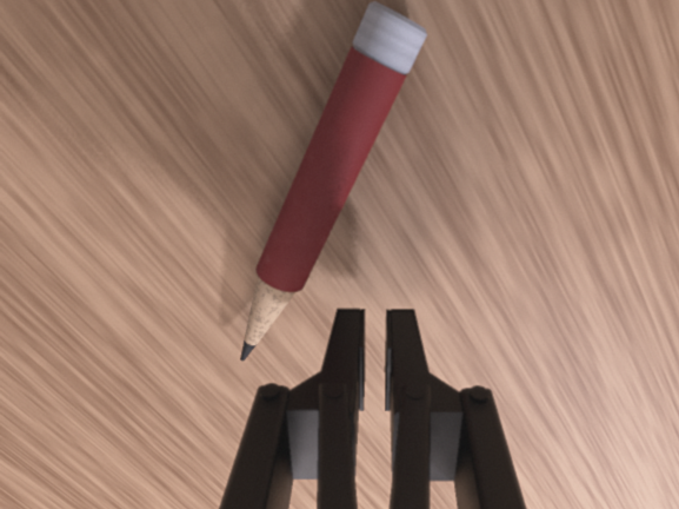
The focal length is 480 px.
vertical error from the gripper's centerline to the marker at <333, 160>, wrist view (centimetres) ... up: 5.7
vertical error from the gripper's centerline to the surface at <192, 269>, wrist view (centimetres) ... up: 1.4
vertical error from the gripper's centerline to the surface at <661, 88>, wrist view (centimetres) ... up: 7.3
forward gripper travel left to the marker at <333, 160> (centimetres) ... 0.6
the marker at <333, 160> L-R distance from jaws (centimetres) ... left: 1.2
jaw tip to the surface at <457, 306> distance (centimetres) ... 3.7
the surface at <192, 269> left/right of gripper ... left
approach-axis distance from the gripper tips to the surface at <192, 269> (centimetres) ... 2.0
